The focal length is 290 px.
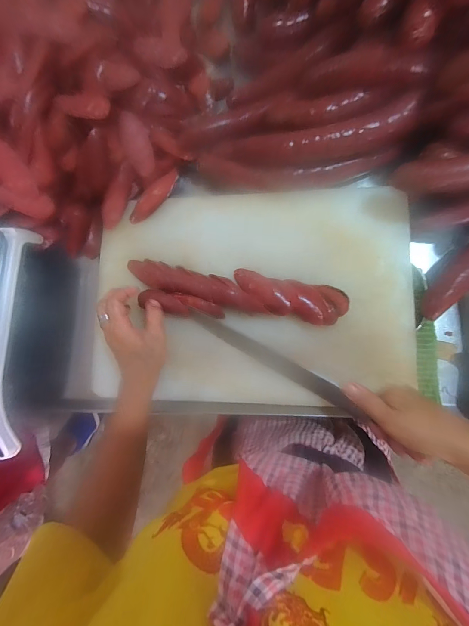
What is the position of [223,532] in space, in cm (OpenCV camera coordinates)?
(-0.8, 15.0, 19.7)

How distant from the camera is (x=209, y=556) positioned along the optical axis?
18.3cm

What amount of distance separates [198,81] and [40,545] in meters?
0.606

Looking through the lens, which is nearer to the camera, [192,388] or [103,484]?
[103,484]

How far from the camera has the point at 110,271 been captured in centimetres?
42.4

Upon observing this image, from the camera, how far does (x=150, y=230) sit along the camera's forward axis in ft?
1.429

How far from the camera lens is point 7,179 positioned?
15.47 inches

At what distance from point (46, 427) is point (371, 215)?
97.2 cm

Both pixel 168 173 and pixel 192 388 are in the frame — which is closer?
pixel 192 388

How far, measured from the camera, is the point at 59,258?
1.624ft

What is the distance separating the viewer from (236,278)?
0.398m

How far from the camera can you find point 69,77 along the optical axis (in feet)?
1.245

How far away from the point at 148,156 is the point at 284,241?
0.792ft

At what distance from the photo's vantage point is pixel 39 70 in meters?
0.372

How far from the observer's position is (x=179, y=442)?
49.25 inches

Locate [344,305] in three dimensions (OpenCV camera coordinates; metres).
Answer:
(0.136, -0.009, 0.356)

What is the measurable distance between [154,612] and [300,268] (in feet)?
1.147

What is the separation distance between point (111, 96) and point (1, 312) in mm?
333

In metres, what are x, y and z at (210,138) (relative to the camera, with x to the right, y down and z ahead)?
(-0.034, -0.250, 0.412)

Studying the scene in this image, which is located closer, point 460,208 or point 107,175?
point 460,208

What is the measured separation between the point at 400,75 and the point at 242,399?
43.8cm
